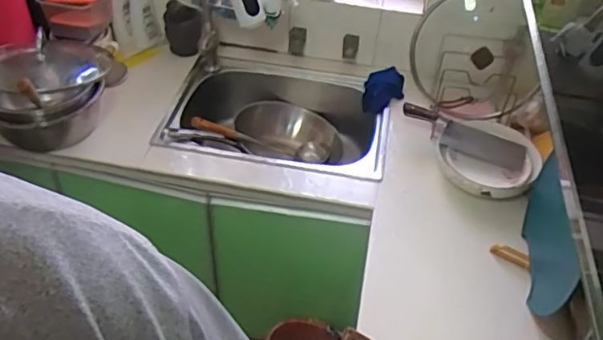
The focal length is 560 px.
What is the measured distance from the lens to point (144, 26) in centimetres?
166.7

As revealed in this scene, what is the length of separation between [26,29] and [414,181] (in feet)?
3.449

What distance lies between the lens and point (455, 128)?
1.352 meters

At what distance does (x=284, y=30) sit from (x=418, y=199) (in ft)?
2.555

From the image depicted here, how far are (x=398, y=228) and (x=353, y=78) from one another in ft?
1.827

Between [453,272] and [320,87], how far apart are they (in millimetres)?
715

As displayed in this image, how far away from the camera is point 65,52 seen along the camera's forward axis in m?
1.357

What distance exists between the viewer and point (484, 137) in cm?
133.8

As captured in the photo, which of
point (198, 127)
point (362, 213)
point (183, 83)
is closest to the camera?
point (362, 213)

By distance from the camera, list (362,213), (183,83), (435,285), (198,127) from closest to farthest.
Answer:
1. (435,285)
2. (362,213)
3. (198,127)
4. (183,83)

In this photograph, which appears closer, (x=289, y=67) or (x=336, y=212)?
(x=336, y=212)

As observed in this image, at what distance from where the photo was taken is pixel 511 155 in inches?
51.54

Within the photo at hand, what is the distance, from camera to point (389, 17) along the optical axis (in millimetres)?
1531

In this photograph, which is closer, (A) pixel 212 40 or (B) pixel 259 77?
(A) pixel 212 40

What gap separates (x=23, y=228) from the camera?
0.246 m

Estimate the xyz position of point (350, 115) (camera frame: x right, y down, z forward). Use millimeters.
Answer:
(141, -157, 1614)

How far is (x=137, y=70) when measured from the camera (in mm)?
1611

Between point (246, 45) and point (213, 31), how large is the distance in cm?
27.0

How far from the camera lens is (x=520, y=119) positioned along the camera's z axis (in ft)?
4.576

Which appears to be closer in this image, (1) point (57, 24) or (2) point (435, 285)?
(2) point (435, 285)

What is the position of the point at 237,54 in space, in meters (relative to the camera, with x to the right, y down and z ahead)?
(-0.192, -0.350, 1.678)

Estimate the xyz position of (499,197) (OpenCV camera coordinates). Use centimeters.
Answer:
(42.9, 6.0, 120.2)

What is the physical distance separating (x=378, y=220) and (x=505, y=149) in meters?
0.370
